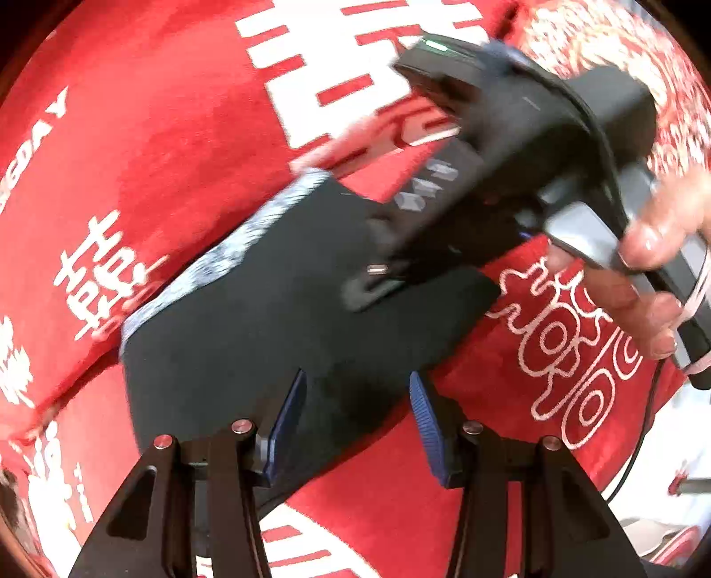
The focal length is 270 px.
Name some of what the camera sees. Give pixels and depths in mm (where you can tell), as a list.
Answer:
- black pants (276, 329): 200 mm
- grey patterned waistband (231, 258)
- red cover (156, 134): 181 mm

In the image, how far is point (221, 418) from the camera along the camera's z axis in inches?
6.83

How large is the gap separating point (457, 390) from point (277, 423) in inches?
6.52

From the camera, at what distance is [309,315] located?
0.20 meters

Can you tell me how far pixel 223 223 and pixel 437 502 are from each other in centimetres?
35.5

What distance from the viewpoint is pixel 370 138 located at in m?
0.32

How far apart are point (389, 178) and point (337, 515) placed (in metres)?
0.39

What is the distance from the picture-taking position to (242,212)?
0.955 ft

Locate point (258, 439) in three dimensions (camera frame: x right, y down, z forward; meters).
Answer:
(-0.030, 0.042, 0.073)

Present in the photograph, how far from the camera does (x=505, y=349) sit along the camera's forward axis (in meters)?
0.21

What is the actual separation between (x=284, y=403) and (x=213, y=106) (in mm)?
284

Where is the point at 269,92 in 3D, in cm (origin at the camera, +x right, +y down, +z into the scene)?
(-9.3, -22.1, 21.6)

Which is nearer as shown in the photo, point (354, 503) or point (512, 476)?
point (512, 476)

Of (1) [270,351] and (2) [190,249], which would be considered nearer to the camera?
(1) [270,351]

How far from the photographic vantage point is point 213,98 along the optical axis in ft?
0.63

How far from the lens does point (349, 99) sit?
0.26 m

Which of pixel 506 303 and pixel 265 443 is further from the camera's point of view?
pixel 506 303

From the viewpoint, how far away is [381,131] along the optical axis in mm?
325
